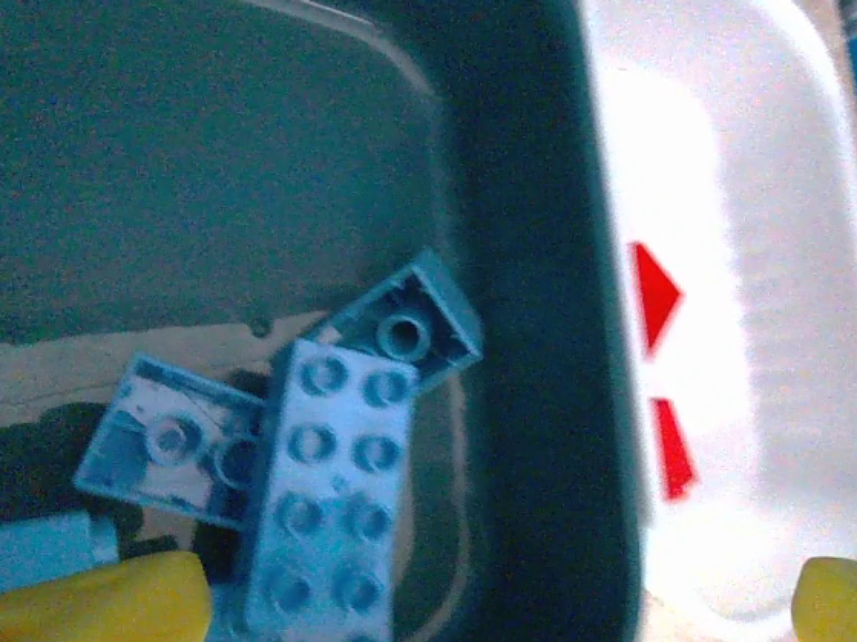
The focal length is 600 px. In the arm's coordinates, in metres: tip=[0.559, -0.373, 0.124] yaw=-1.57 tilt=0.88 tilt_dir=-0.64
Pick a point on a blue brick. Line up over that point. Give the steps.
Blue brick: pixel (172, 448)
Where the gripper would land: (358, 552)
Gap right in the image ≈ -0.038 m
Gap up in the image ≈ 0.023 m
Image right, in the arm's axes = (cos(yaw), sin(yaw)) = (cos(-1.57), sin(-1.57)) = (0.001, -1.000)
Image up, in the arm's axes = (-sin(yaw), cos(yaw)) = (1.000, 0.001)
Move = gap right * image right + gap up * image up = -0.038 * (0.001, -1.000) + 0.023 * (1.000, 0.001) = (0.023, 0.038) m
Target = tip + move = (0.559, -0.373) + (0.023, 0.038) = (0.582, -0.335) m
Distance to move = sqrt(0.023^2 + 0.038^2) = 0.044 m
Lined up before moving (within 0.02 m)? 0.044 >= 0.02, so no
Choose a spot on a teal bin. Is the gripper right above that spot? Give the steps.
Teal bin: pixel (230, 161)
Where the gripper would land: (358, 552)
Gap right in the image ≈ -0.029 m
Gap up in the image ≈ 0.108 m
Image right, in the arm's axes = (cos(yaw), sin(yaw)) = (cos(-1.57), sin(-1.57)) = (0.001, -1.000)
Image up, in the arm's axes = (-sin(yaw), cos(yaw)) = (1.000, 0.001)
Move = gap right * image right + gap up * image up = -0.029 * (0.001, -1.000) + 0.108 * (1.000, 0.001) = (0.108, 0.029) m
Target = tip + move = (0.559, -0.373) + (0.108, 0.029) = (0.667, -0.344) m
Distance to move = sqrt(0.108^2 + 0.029^2) = 0.112 m
Lined up (within 0.02 m)? 0.112 >= 0.02, so no
